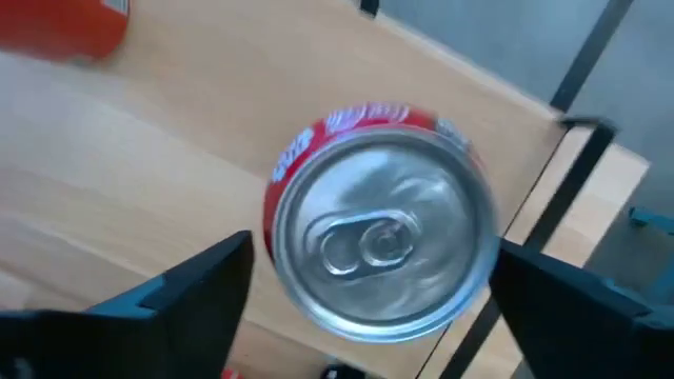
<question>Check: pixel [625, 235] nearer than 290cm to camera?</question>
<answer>yes</answer>
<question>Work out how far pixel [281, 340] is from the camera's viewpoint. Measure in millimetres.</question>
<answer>387mm</answer>
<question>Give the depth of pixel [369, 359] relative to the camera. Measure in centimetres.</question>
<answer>22.7cm</answer>
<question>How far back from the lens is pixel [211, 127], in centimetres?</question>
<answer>19.4cm</answer>
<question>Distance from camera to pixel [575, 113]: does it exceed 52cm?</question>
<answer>yes</answer>
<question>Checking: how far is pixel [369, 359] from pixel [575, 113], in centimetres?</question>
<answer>121.4cm</answer>
